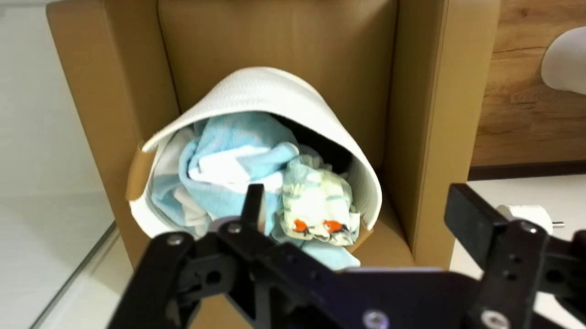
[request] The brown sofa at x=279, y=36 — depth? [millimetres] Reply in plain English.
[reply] The photo places the brown sofa at x=279, y=36 at a depth of 778 millimetres.
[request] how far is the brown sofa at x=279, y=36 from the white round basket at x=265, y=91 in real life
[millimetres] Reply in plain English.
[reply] From the white round basket at x=265, y=91 to the brown sofa at x=279, y=36 it is 282 millimetres.
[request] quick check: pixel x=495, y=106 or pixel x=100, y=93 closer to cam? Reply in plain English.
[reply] Comparing pixel x=495, y=106 with pixel x=100, y=93, the nearer to the camera is pixel x=100, y=93.
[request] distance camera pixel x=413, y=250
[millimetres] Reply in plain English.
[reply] Along the camera's viewing axis, pixel x=413, y=250 is 788 millimetres out.
